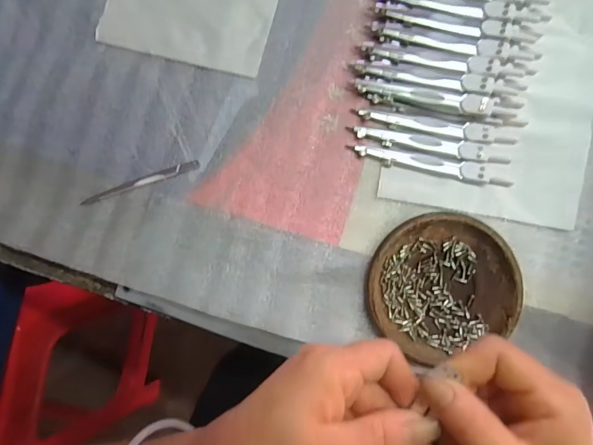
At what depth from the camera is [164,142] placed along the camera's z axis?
1.115 feet

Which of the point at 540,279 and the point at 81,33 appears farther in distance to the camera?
the point at 81,33

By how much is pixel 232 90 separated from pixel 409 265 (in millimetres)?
208

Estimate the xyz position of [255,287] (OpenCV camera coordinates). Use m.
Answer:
(-0.033, 0.052, 0.311)

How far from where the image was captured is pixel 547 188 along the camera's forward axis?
1.038 ft

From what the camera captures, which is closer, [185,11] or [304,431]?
[304,431]

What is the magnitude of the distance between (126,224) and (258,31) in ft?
0.656

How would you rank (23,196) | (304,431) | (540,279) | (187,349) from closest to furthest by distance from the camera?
(304,431)
(540,279)
(23,196)
(187,349)

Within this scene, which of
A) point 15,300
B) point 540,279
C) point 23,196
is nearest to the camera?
point 540,279

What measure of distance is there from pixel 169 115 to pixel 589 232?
357mm

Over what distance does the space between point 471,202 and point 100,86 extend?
334 mm

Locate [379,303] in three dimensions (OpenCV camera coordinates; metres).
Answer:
(0.064, 0.063, 0.305)

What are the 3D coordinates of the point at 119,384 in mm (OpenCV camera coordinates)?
(-381, 346, 831)

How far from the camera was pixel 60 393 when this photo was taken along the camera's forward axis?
2.318 feet

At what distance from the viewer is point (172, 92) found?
34.2 cm

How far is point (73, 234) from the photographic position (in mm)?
330

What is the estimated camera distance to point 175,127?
1.119 feet

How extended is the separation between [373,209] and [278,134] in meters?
0.102

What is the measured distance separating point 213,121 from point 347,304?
0.192m

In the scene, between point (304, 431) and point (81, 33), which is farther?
point (81, 33)

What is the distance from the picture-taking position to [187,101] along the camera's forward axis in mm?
341

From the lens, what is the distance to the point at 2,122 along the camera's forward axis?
34.9cm

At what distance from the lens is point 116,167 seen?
0.342 m
